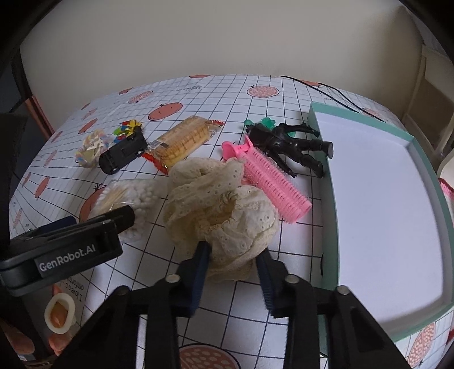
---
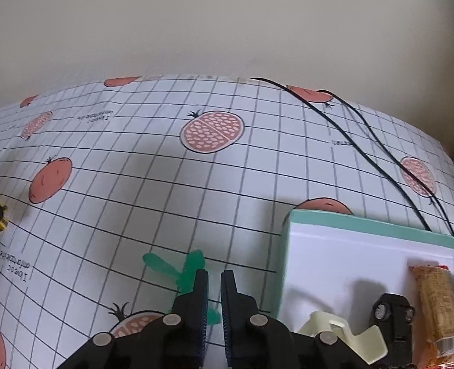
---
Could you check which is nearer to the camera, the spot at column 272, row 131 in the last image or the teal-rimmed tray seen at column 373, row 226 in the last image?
The teal-rimmed tray seen at column 373, row 226 in the last image.
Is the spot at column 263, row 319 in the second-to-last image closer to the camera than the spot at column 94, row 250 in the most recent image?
Yes.
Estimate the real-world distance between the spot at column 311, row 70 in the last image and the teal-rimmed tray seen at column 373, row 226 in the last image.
23.3cm.
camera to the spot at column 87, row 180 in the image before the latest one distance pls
20.2cm.
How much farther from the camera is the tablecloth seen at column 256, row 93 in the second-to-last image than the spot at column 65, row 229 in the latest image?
12.2cm.
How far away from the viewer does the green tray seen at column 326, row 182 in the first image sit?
14.5cm.
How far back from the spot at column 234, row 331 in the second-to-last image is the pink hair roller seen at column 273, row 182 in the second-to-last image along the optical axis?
5.3cm.
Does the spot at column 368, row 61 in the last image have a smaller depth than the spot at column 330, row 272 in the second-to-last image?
No.
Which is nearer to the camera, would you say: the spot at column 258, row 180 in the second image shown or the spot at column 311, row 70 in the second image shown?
The spot at column 258, row 180 in the second image shown.
